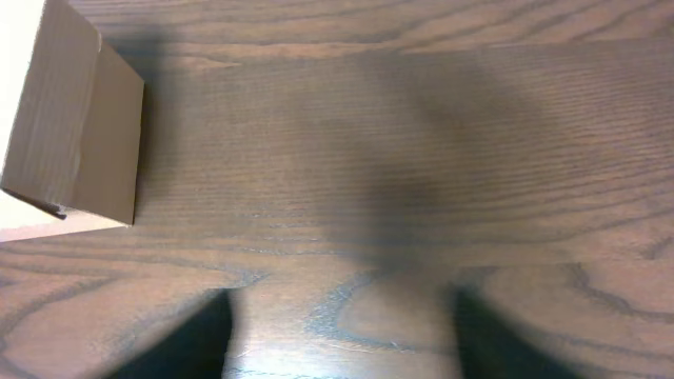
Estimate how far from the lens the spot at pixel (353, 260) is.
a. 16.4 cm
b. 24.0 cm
b
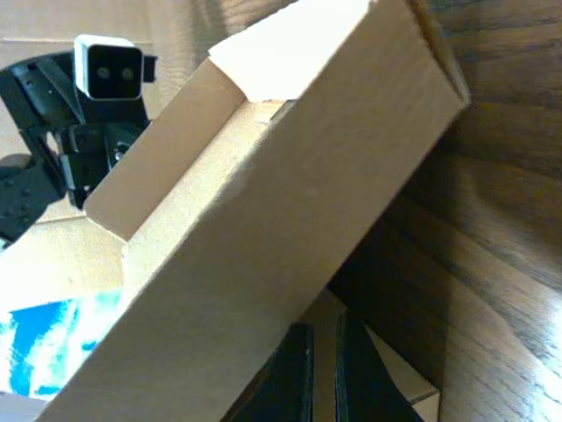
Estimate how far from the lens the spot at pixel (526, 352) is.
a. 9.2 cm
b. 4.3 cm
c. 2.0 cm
a
